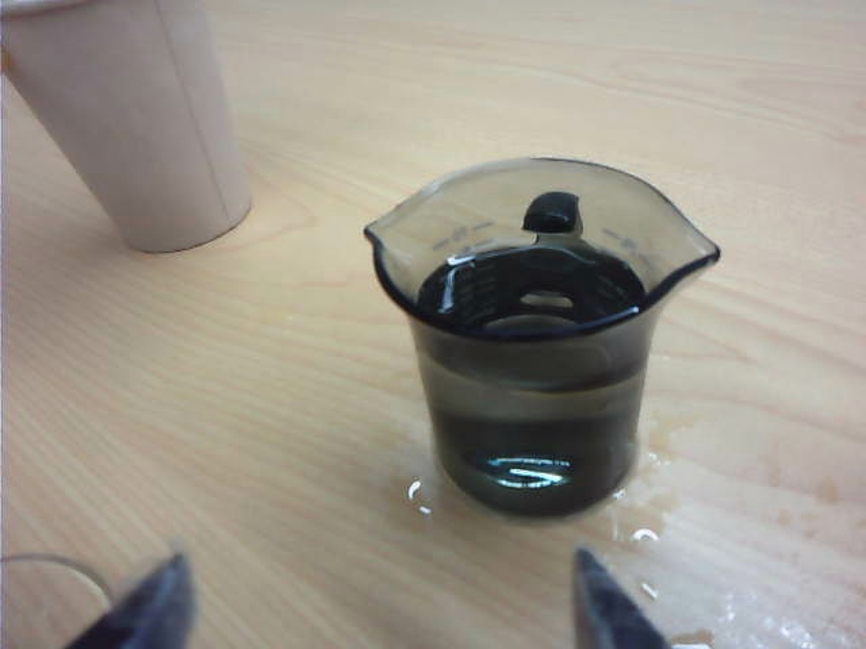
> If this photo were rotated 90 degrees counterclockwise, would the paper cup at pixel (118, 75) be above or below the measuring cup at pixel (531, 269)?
below
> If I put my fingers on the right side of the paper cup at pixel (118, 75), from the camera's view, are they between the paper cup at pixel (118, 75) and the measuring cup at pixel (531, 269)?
yes
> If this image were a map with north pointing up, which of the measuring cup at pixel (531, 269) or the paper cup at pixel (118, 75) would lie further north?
the paper cup
